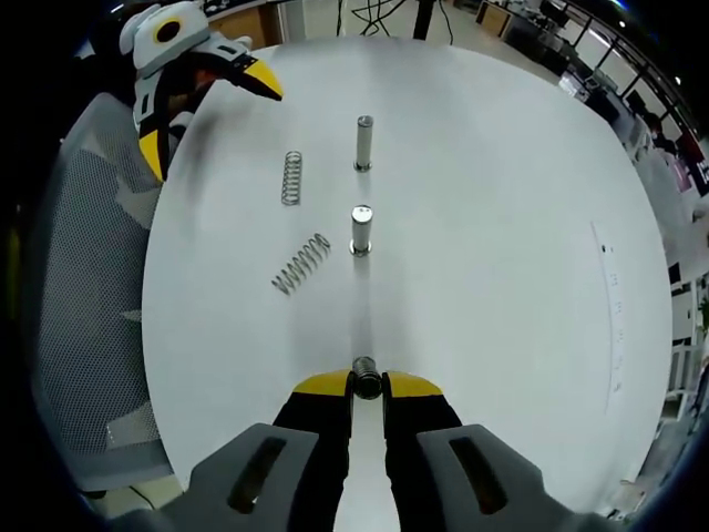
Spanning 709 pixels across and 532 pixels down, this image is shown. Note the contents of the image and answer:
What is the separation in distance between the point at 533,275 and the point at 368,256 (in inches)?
6.37

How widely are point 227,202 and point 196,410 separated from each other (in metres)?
0.198

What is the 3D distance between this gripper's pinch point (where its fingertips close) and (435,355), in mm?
65

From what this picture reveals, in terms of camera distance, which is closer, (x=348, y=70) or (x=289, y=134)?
(x=289, y=134)

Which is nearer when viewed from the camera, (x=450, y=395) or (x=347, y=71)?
(x=450, y=395)

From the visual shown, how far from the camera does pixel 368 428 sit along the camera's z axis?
149 mm

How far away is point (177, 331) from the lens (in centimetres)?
15.9

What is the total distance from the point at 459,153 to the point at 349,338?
0.700 feet

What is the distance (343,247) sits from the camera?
0.183m

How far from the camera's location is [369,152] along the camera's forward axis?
181 mm

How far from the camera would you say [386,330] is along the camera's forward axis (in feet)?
0.553

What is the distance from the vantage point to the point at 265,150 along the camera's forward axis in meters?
0.206

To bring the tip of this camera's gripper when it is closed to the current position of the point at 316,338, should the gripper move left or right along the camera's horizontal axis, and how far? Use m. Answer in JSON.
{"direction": "left", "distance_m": 0.038}

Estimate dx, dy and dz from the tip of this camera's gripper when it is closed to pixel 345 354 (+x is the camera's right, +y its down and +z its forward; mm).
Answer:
(-17, -1, 38)

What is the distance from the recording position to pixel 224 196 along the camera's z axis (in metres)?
0.192

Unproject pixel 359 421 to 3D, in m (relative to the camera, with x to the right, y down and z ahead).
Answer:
(-0.002, 0.114, 0.151)

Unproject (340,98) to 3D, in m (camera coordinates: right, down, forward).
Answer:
(-0.027, -0.211, 0.230)

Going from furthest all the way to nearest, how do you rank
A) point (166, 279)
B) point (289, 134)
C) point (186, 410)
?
point (289, 134), point (166, 279), point (186, 410)

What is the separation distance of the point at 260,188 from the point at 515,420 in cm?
32.4

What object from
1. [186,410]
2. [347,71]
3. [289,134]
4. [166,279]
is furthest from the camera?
[347,71]

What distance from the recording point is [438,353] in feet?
0.543

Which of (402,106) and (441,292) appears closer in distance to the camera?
(441,292)

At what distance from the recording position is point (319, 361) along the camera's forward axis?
161 mm

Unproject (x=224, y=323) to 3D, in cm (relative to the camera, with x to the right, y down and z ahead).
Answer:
(-11.3, 4.3, 16.5)

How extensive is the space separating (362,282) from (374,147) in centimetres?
13.4

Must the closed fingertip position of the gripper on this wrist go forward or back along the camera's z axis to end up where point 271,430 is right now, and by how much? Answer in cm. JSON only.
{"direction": "back", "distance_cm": 7.1}

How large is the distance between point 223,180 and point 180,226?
0.066 m
